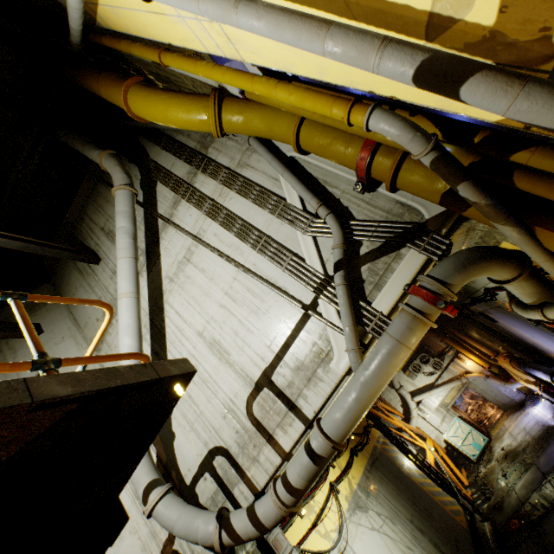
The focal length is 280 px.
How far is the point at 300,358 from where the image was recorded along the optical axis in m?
5.68

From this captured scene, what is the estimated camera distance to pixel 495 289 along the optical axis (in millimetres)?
7809

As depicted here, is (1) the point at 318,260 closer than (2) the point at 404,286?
No

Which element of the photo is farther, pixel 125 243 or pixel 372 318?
pixel 125 243

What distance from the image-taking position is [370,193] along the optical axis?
5.55 metres

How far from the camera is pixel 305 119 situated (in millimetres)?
5445

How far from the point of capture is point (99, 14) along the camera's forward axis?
641 cm

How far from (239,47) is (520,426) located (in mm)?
21455

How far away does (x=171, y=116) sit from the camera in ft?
20.2

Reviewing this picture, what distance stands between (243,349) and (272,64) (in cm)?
534

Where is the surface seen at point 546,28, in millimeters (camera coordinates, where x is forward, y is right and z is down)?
(1810, 1762, -1620)

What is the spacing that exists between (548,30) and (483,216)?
2645 mm

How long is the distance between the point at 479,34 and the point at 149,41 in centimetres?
683

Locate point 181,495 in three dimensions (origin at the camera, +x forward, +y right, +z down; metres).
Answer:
(6.46, -2.23, 5.10)

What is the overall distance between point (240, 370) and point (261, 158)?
518 cm

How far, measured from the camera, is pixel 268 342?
608 centimetres

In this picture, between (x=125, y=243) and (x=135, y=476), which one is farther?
(x=125, y=243)

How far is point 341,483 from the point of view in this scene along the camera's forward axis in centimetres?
969

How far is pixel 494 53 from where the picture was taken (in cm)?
213

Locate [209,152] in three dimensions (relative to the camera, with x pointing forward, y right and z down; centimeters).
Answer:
(791, -191, -355)

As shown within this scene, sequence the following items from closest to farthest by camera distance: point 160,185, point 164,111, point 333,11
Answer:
1. point 333,11
2. point 164,111
3. point 160,185

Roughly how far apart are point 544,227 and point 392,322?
90.8 inches

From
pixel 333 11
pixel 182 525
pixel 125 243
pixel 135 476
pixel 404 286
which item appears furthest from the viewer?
pixel 125 243
